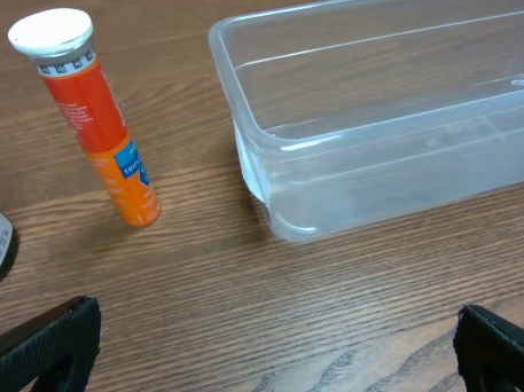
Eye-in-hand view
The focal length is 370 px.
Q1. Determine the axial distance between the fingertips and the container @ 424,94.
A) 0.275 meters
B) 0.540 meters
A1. A) 0.275 meters

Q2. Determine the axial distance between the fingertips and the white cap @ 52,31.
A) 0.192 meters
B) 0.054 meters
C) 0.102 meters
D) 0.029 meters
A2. C) 0.102 meters

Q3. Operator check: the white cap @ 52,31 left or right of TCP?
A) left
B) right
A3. A) left

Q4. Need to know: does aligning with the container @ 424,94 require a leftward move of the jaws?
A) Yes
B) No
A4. B) No

